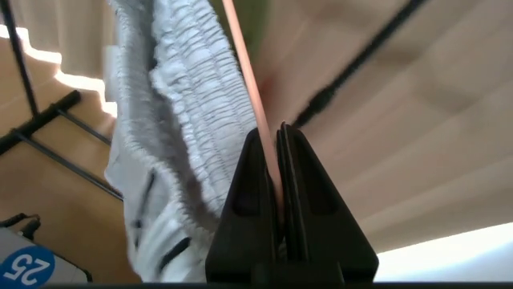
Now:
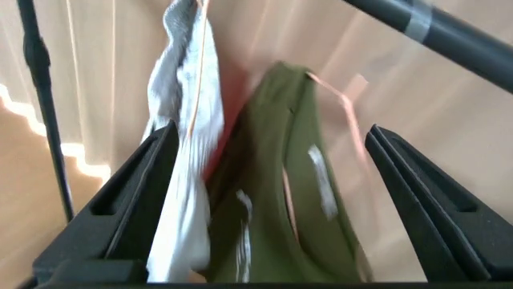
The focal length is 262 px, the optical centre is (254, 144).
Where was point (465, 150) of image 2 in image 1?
out of view
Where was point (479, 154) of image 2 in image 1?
out of view
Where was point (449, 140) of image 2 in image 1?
out of view
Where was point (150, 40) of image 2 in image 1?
out of view
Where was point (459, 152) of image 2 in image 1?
out of view
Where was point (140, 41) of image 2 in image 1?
out of view
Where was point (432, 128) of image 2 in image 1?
out of view
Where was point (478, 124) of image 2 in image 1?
out of view
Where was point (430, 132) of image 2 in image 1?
out of view
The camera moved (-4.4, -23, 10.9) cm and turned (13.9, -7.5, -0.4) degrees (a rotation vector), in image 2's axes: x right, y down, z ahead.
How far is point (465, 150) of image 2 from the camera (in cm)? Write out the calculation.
Same point in image 1: out of view, so can't triangulate
Depth by eye ≈ 46.1 cm
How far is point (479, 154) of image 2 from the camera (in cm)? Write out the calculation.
Same point in image 1: out of view, so can't triangulate
Depth by eye ≈ 45.4 cm
